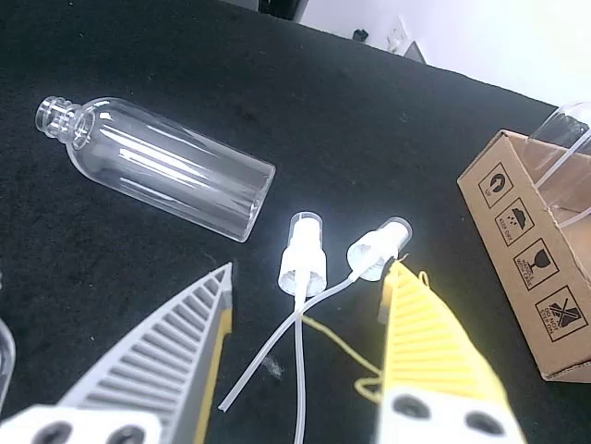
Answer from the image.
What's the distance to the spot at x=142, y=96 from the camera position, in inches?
11.1 in

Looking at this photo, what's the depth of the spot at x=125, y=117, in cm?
20.6 cm

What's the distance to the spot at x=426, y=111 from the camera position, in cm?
39.0 cm

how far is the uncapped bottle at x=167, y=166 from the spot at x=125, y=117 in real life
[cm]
3.3 cm

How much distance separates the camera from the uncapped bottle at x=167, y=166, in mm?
203 mm

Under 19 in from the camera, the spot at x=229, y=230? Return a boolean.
true

